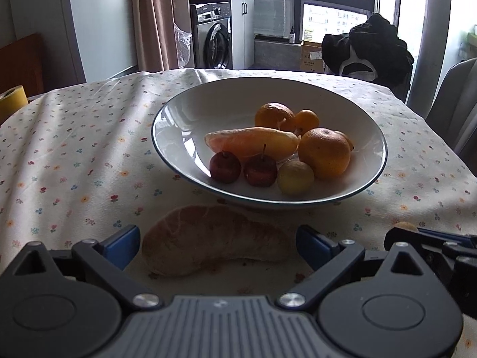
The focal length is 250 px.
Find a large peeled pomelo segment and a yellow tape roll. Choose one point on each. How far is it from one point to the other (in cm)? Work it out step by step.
Large peeled pomelo segment: pixel (245, 142), depth ≈ 18.5 cm
Yellow tape roll: pixel (12, 100), depth ≈ 34.0 cm
Difference across the image ≈ 42.5 cm
Depth difference = 34.0 − 18.5 = 15.5 cm
Straight-line distance = √(difference across the image² + depth difference²) = √(42.5² + 15.5²) = 45.2 cm
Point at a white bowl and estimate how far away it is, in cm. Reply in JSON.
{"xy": [221, 104], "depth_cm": 26.8}
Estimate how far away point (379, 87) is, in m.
0.387
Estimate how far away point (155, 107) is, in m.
0.319
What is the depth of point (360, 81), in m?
0.403
